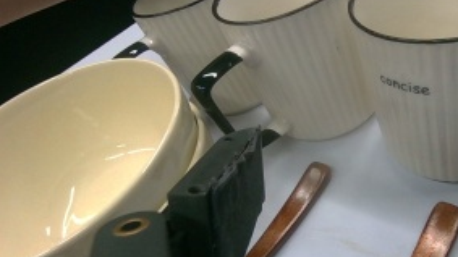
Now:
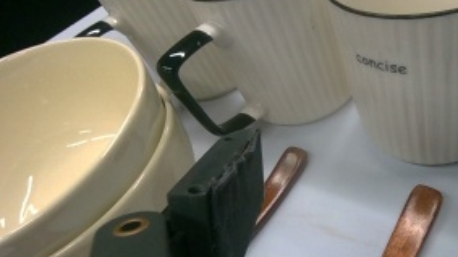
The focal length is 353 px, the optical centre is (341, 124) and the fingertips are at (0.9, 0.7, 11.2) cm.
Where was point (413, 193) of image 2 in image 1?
[435, 210]
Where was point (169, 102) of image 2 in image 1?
[201, 119]
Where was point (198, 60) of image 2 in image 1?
[228, 79]
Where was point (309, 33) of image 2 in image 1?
[334, 53]
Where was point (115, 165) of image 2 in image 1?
[154, 181]
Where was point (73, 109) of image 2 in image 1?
[112, 124]
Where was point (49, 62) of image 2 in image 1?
[92, 81]
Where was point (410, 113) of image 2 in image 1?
[432, 132]
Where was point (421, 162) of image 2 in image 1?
[443, 179]
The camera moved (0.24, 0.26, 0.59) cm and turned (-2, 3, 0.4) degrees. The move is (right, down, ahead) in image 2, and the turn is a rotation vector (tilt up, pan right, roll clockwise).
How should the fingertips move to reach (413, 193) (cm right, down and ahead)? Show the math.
Same point in image 1: (435, 210)
Lens distortion: small
With the camera's turn undone = (435, 210) rotated by (2, -3, -0.4) degrees = (415, 195)
Parallax in x = 415 - 413 = 2 px, too small to triangulate
Depth by eye ≈ 17.6 cm
Right of the camera = (x - centre x) * depth / focal length = (413 - 341) * 17.6 / 353 = 3.6 cm
Down from the camera = (y - centre y) * depth / focal length = (193 - 124) * 17.6 / 353 = 3.4 cm
Offset = (right, down, depth) - fingertips = (3.6, 3.4, 17.6) - (0.9, 0.7, 11.2) = (2.7, 2.7, 6.4) cm
Between the fingers? no
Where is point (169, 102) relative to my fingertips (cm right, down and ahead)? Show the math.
Same point in image 1: (201, 119)
Lens distortion: small
With the camera's turn undone = (201, 119) rotated by (2, -3, -0.4) degrees = (179, 107)
Parallax in x = 179 - 169 = 10 px
Pixels from centre = 179 - 341 = -162 px
Depth = (focal length * move right - pixels from centre * move ahead) / parallax = (353 * 0.24 - (-162) * 0.59) / 10 = (84.72 - (-95.58)) / 10 = 180.3 / 10 = 18.0 cm
Right of the camera = (x - centre x) * depth / focal length = (169 - 341) * 18.0 / 353 = -8.8 cm
Down from the camera = (y - centre y) * depth / focal length = (102 - 124) * 18.0 / 353 = -1.1 cm
Offset = (right, down, depth) - fingertips = (-8.8, -1.1, 18.0) - (0.9, 0.7, 11.2) = (-9.7, -1.8, 6.8) cm
Between the fingers? no
